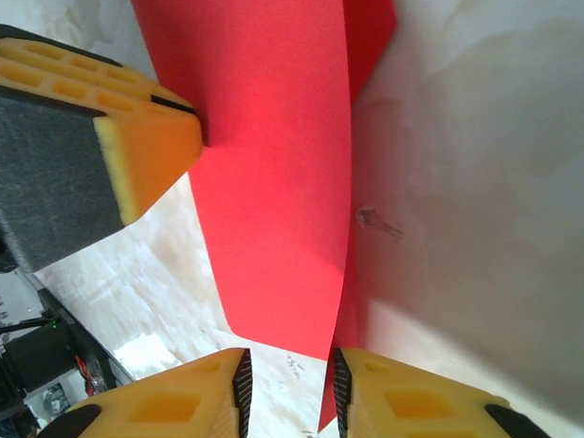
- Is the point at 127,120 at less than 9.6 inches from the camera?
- Yes
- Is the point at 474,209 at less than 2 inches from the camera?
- No
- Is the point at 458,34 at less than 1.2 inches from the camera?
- No
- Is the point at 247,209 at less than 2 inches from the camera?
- No
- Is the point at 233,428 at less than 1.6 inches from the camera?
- No
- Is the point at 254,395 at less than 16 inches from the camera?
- Yes
